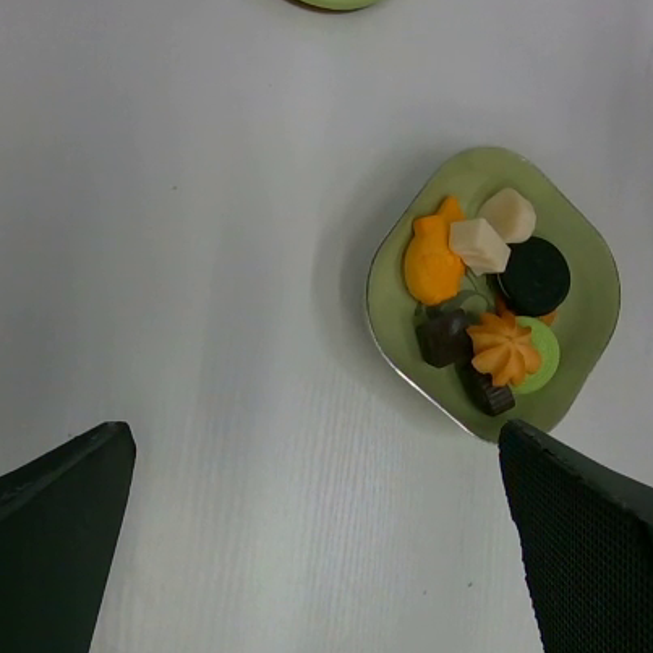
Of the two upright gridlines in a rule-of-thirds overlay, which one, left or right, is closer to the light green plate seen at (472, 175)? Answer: Right
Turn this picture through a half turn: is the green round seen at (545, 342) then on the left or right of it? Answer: Left
